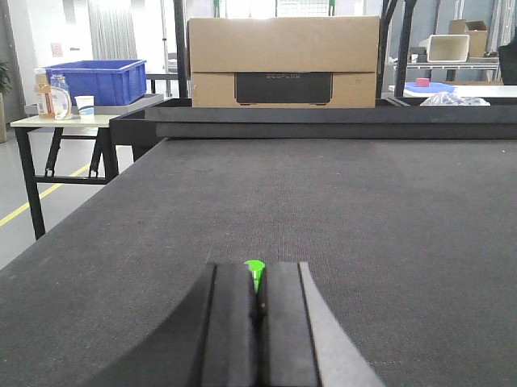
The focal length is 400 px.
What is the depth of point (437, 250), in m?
0.464
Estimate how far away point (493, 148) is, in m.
0.882
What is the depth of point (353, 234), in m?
0.504
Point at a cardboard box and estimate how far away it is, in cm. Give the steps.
Location: (280, 62)
Edge pixels: (190, 61), (376, 61)
Apparent span = 376 - 190 = 186 px
Real span ≈ 44.5 cm
Distance = focal length × real span / apparent span = 400 × 44.5 / 186 = 95.7 cm
